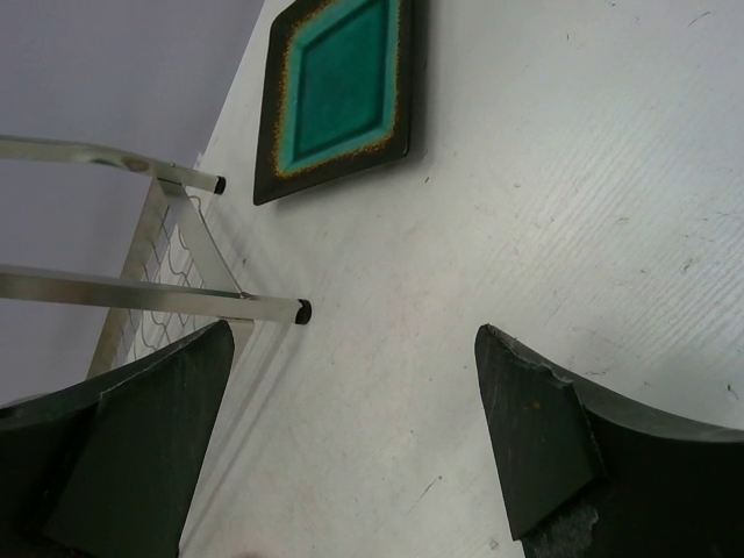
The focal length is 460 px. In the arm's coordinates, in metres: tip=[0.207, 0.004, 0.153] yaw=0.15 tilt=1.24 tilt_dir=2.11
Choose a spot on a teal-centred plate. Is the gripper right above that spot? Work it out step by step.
Teal-centred plate: pixel (337, 86)
Going straight down, the gripper lands at: (556, 349)
Gap right in the image: about -0.178 m
Gap up in the image: about 0.237 m
Image right, in the arm's axes = (cos(yaw), sin(yaw)) = (cos(0.15), sin(0.15)) = (0.989, 0.149)
Image up, in the arm's axes = (-sin(yaw), cos(yaw)) = (-0.149, 0.989)
Move = gap right * image right + gap up * image up = -0.178 * (0.989, 0.149) + 0.237 * (-0.149, 0.989) = (-0.211, 0.208) m
New position = tip + move = (0.207, 0.004) + (-0.211, 0.208) = (-0.004, 0.212) m
Length of the move = sqrt((-0.211)^2 + 0.208^2) = 0.296 m
Lined up (within 0.02 m)? 0.296 >= 0.02, so no
